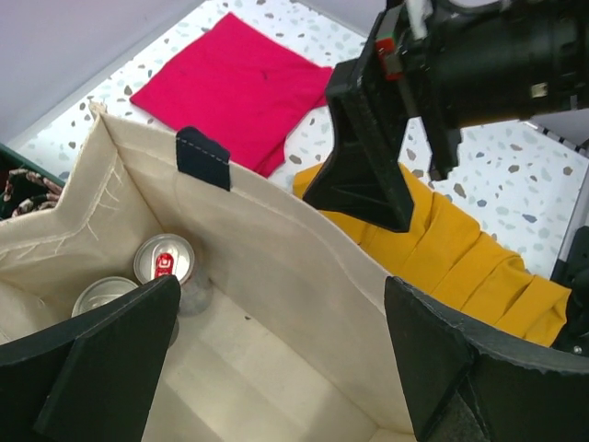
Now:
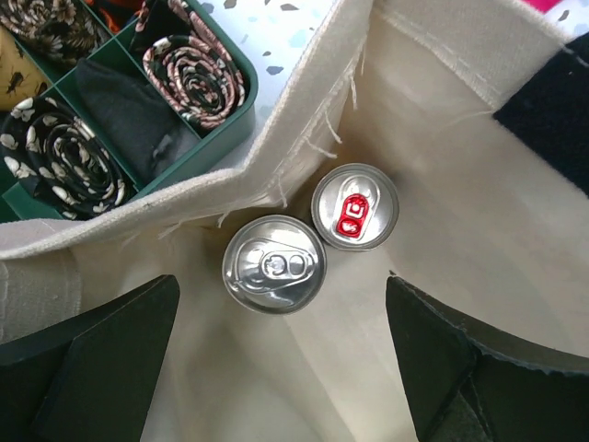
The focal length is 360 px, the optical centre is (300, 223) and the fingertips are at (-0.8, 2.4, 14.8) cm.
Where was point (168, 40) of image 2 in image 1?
[30, 200]
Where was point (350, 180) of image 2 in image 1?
[158, 246]
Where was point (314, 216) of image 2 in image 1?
[137, 275]
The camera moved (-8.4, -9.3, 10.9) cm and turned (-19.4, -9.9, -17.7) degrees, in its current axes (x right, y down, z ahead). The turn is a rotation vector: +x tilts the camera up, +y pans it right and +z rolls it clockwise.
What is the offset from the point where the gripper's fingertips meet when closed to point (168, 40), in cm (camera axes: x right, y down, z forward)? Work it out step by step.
Match in image 1: (30, 200)
Lens distortion: small, but there's too little parallax to triangulate reliably
Estimated depth ≈ 27.7 cm
Right of the camera ≈ -10.3 cm
Down from the camera ≈ -14.3 cm
From the fingertips = (right, down, depth) - fingertips = (-10.3, -14.3, 27.7) - (-0.8, 2.4, 14.8) = (-9.5, -16.7, 12.9) cm
Between the fingers? no
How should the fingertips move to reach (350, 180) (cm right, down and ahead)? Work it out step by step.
Match in image 1: (158, 246)
Lens distortion: small
Without the rotation = (158, 246) rotated by (19.4, 9.9, 17.7) degrees = (239, 89)
Shift in x = 239 - 350 = -111 px
Pixels from centre = 239 - 300 = -61 px
Depth = (focal length * move right - pixels from centre * move ahead) / shift = (360 * (-8.4) - (-61) * 10.9) / (-111) = (-3024 - (-664.9)) / (-111) = -2359.1 / (-111) = 21.3 cm
Right of the camera = (x - centre x) * depth / focal length = (350 - 300) * 21.3 / 360 = 3.0 cm
Down from the camera = (y - centre y) * depth / focal length = (180 - 223) * 21.3 / 360 = -2.5 cm
From the fingertips = (right, down, depth) - fingertips = (3.0, -2.5, 21.3) - (-0.8, 2.4, 14.8) = (3.8, -4.9, 6.5) cm
Between the fingers? no
